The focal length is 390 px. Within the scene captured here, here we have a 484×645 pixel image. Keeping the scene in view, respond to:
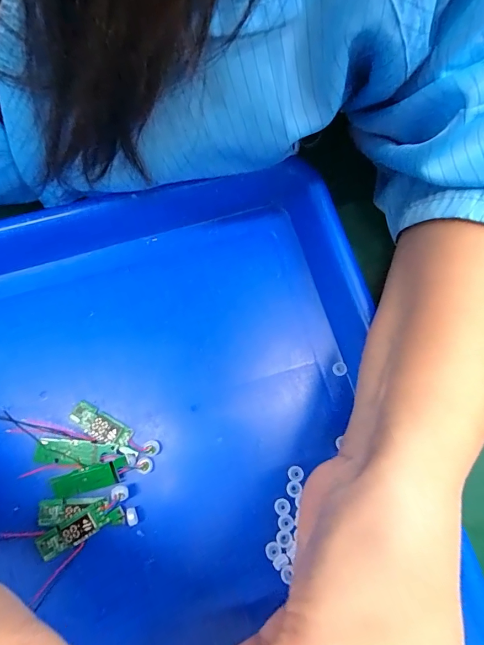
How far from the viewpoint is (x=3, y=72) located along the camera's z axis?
0.15 m

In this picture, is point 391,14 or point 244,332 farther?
point 244,332

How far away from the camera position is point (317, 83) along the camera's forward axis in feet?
0.52

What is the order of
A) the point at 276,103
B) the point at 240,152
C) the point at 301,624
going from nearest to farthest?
the point at 301,624, the point at 276,103, the point at 240,152

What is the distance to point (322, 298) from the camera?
224 mm

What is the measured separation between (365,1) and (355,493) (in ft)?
0.52

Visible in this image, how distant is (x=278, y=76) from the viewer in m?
0.15

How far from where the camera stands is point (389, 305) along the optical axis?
181 mm

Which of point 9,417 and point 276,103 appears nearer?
point 276,103

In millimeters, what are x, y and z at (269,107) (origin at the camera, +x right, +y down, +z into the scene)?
(11, -89, 161)

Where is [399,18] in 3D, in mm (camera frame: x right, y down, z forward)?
(52, -100, 127)

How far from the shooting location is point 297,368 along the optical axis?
0.23m

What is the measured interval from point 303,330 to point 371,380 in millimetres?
71

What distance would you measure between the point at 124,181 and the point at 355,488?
0.18m

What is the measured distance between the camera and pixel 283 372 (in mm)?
232

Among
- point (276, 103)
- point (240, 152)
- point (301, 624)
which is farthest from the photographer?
point (240, 152)

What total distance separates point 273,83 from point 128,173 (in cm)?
8.2

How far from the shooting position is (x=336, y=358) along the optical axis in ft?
0.72

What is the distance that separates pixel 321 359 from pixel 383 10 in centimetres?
15.6

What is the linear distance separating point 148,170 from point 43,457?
15.7 centimetres

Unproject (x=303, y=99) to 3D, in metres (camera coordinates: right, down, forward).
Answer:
(0.026, -0.093, 0.162)

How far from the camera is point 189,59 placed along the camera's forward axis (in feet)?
0.48

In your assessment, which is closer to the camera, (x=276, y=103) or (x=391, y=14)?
(x=391, y=14)
